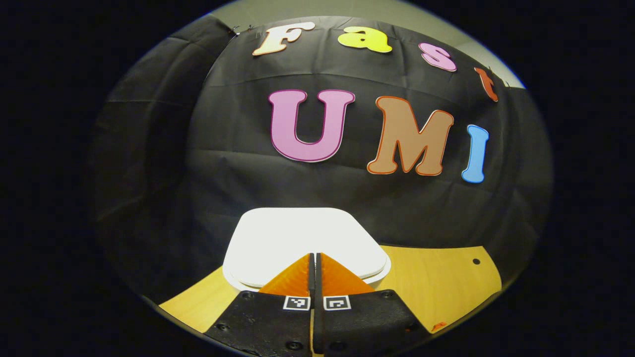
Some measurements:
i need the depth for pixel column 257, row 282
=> 10.8 cm
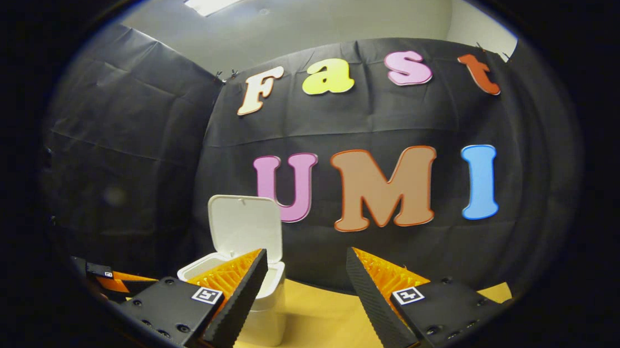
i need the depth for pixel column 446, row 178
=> 47.4 cm
